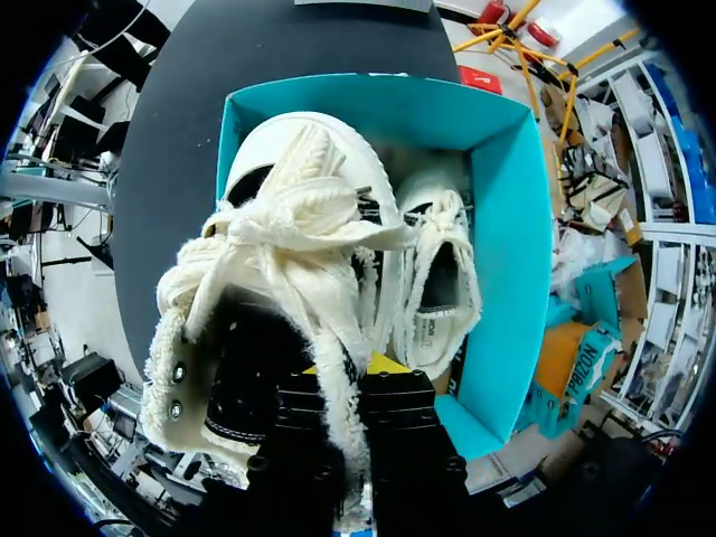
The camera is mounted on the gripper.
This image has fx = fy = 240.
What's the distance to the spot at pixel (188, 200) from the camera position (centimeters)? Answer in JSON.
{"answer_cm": 28.6}

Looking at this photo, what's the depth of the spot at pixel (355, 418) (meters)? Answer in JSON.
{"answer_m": 0.065}

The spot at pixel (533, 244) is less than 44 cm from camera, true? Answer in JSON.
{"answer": true}

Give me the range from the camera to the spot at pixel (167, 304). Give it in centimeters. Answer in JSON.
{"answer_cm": 7.5}

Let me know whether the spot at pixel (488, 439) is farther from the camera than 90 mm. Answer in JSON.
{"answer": true}

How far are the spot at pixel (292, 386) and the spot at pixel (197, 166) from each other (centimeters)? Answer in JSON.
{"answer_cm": 36.7}

